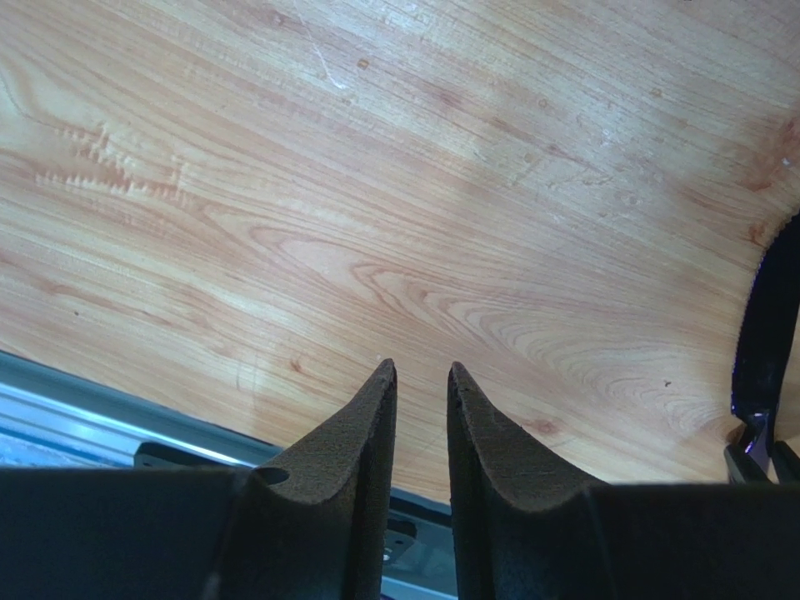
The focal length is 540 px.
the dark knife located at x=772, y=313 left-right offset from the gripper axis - Right: 13 cm
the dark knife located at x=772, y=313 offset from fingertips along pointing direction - 5 cm
